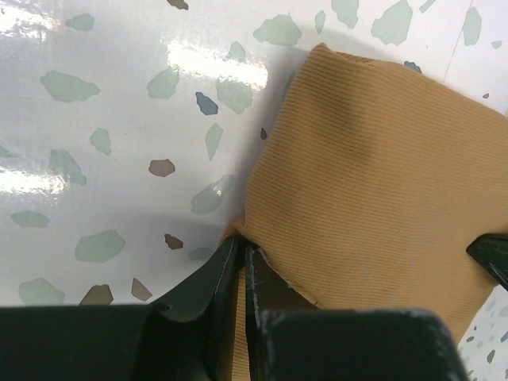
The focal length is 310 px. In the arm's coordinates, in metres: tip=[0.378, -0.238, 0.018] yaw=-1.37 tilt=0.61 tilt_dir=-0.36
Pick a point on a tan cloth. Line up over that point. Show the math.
Tan cloth: at (379, 175)
Going straight down, the gripper lands at: (238, 238)
Offset right in the picture ≈ 0.051 m
Offset up in the picture ≈ 0.036 m
Picture right, in the arm's axes = (cos(yaw), sin(yaw)) = (cos(-1.37), sin(-1.37)) = (0.199, -0.980)
Picture up, in the arm's axes = (-sin(yaw), cos(yaw)) = (0.980, 0.199)
Move = offset right × picture right + offset up × picture up = 0.051 × (0.199, -0.980) + 0.036 × (0.980, 0.199) = (0.045, -0.043) m
Target = tip + move = (0.378, -0.238) + (0.045, -0.043) = (0.423, -0.281) m
Distance to move = √(0.045² + (-0.043)²) = 0.062 m
Lined up already (within 0.02 m)? 0.062 ≥ 0.02, so no
